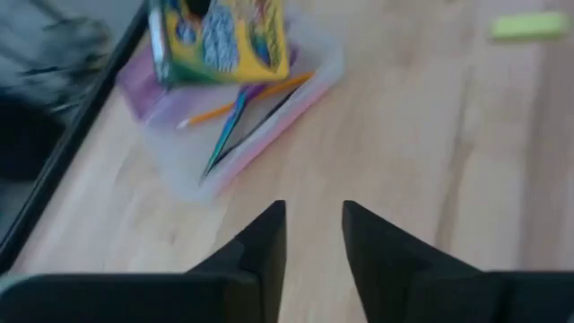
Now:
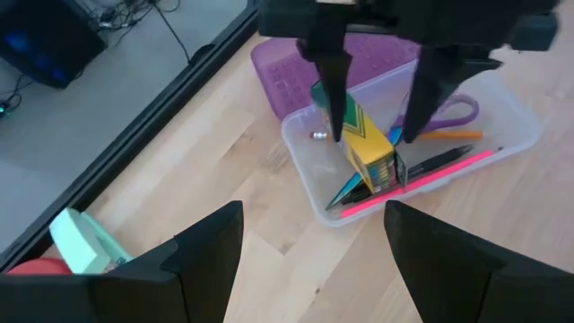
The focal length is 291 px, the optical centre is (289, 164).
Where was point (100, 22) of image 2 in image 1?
[56, 107]
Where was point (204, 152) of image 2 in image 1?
[99, 180]
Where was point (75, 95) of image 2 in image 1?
hidden
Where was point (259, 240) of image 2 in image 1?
[151, 240]
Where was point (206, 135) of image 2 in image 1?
[99, 165]
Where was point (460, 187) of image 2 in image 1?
[306, 123]
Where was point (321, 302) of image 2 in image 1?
hidden
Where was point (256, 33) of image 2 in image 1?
[129, 59]
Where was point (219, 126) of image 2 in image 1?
[108, 153]
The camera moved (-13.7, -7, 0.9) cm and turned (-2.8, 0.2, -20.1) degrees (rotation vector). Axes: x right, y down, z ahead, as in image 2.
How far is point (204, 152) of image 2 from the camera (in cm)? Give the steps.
Match in image 1: (99, 180)
Lens distortion: small
Without the rotation = (99, 180) rotated by (2.8, -0.2, 20.1) degrees = (105, 99)
Disparity in x = 105 − 204 = -99 px
Pixels from centre = 105 − 289 = -184 px
Depth = (focal length × move right − pixels from centre × move ahead) ÷ disparity = (291 × (-13.7) − (-184) × 0.9) ÷ (-99) = (-3986.7 − (-165.6)) ÷ (-99) = -3821.1 ÷ (-99) = 38.6 cm
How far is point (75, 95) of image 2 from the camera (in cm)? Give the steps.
Match in image 1: hidden, so can't triangulate
Estimated depth ≈ 204.2 cm
